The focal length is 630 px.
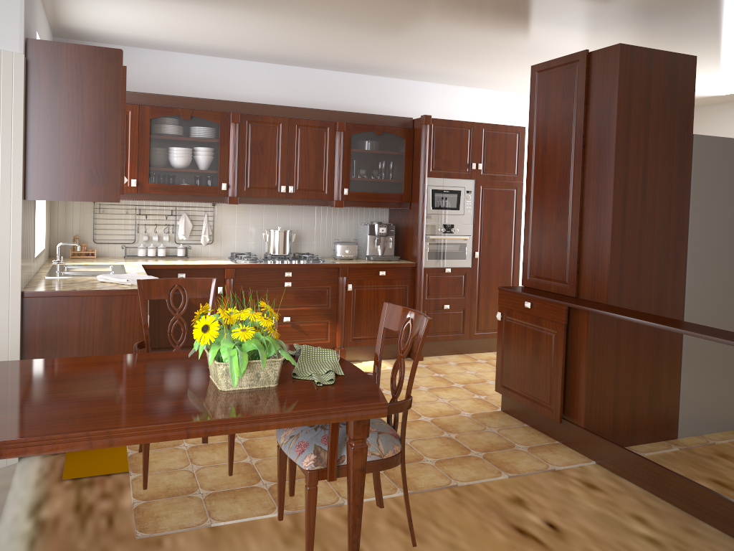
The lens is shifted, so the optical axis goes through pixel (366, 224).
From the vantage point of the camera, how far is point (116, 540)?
239cm

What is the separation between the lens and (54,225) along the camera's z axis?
15.6 ft

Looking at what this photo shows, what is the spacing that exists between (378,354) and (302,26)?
2650 mm

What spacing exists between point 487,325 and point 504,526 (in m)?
3.07

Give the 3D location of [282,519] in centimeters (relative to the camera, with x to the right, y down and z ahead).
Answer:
(-29, 101, 218)

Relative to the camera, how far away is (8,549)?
2308mm

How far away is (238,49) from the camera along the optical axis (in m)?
4.87

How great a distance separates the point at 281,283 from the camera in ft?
16.0

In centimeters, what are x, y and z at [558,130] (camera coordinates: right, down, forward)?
(114, -56, 377)

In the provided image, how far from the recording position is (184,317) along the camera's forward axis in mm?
4598

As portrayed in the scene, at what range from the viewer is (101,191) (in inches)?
126

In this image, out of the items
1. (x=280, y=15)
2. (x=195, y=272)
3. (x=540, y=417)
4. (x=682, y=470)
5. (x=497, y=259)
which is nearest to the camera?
(x=682, y=470)

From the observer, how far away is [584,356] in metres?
3.38

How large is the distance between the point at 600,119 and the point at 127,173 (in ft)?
10.4

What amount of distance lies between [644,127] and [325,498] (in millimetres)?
2507

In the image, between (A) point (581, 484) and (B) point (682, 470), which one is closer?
(A) point (581, 484)

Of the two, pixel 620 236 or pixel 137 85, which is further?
pixel 137 85

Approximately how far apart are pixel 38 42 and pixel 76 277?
4.32 feet

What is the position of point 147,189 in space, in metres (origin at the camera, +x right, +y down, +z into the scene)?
(-1.58, -0.25, 4.57)

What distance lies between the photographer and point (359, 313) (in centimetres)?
513

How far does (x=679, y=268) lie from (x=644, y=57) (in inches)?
47.0

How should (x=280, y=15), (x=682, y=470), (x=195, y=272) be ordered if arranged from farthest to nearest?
(x=195, y=272), (x=280, y=15), (x=682, y=470)

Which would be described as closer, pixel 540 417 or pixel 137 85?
pixel 540 417
